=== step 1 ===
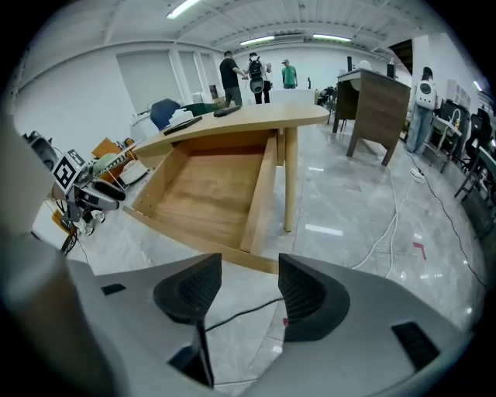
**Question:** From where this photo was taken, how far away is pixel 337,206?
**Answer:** 21.1 inches

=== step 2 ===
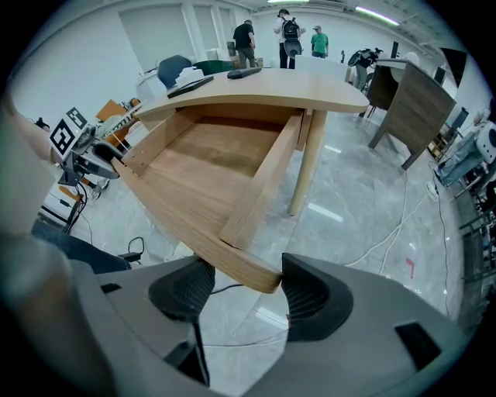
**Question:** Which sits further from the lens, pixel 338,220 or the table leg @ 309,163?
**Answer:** pixel 338,220

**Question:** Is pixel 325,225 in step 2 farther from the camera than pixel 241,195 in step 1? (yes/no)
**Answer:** yes

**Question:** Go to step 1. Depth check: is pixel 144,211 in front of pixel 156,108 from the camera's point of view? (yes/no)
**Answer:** yes

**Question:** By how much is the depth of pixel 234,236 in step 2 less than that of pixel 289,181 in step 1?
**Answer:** 10.2 inches

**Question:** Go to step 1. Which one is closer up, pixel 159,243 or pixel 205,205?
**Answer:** pixel 205,205

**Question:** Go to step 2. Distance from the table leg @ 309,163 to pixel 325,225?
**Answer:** 13.3 inches

